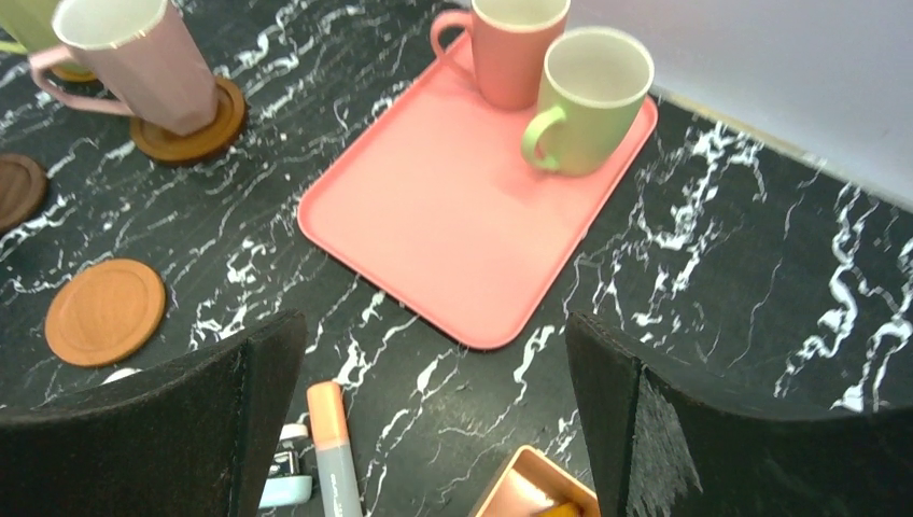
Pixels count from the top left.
To place the pink tray at 454,225 at the pink cup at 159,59, the robot would have to move it horizontally to the left in the image.
Along the image's vertical axis, the pink cup is displaced from the pink tray at 454,225 in this direction: up.
